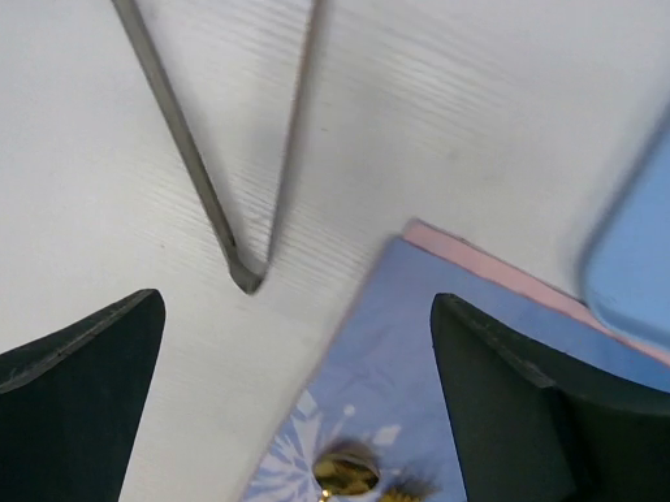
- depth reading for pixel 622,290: 27.7 cm
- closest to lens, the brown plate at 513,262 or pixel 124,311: not in frame
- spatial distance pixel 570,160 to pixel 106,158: 23.8 cm
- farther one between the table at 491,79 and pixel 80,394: the table at 491,79
